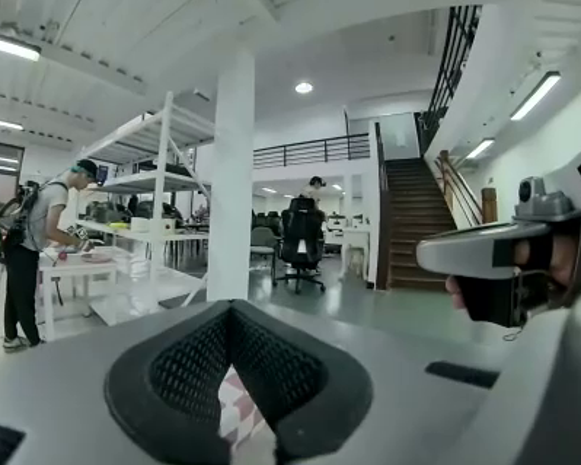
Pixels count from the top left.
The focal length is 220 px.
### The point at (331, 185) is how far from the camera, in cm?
699.7 centimetres

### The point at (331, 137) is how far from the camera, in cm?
673.2 centimetres

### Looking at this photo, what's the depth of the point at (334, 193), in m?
7.141 metres

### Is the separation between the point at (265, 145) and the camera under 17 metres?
yep

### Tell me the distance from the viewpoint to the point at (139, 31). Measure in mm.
1182 millimetres

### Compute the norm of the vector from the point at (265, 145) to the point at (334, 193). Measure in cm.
287.6 centimetres

